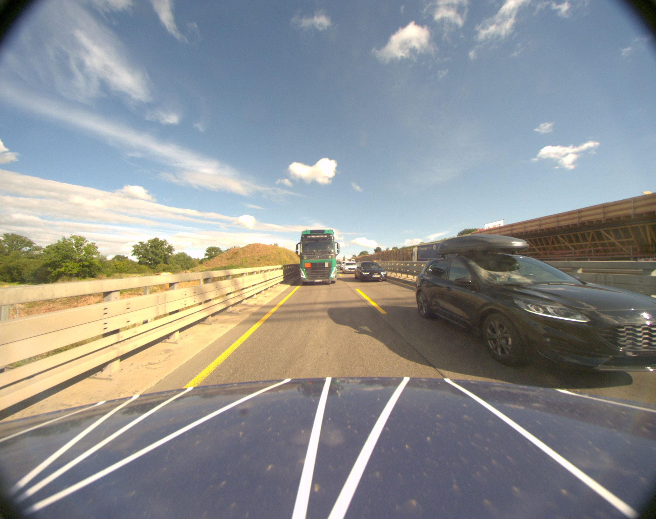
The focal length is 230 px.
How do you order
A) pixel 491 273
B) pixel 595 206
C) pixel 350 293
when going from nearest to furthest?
pixel 491 273
pixel 350 293
pixel 595 206

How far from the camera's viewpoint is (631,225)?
1825 centimetres

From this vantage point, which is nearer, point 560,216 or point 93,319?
point 93,319

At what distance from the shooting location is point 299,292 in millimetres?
12863

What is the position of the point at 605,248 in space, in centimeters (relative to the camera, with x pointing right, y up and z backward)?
(2323, 117, -1938)

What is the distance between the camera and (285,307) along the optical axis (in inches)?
343

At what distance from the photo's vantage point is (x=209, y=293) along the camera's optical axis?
5.58m

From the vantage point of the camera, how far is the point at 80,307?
8.86 feet

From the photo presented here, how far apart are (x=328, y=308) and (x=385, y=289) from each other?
19.2 ft

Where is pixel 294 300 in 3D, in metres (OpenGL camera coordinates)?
(-1.52, -1.70, -10.24)

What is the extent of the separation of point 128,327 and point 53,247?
113307 mm

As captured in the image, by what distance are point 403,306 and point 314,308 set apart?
3.20m

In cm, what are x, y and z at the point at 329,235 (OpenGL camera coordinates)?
(0, 183, -1589)

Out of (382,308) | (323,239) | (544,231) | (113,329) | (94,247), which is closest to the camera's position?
(113,329)

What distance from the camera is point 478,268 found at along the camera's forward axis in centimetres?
462

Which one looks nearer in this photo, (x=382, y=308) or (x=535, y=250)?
(x=382, y=308)

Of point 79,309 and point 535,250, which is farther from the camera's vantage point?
point 535,250

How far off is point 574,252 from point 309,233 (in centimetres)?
2965

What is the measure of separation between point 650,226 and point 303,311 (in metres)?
28.6

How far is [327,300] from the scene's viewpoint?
386 inches

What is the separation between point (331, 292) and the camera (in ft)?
40.5

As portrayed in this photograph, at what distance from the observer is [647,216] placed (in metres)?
16.1

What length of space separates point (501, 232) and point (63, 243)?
117854mm
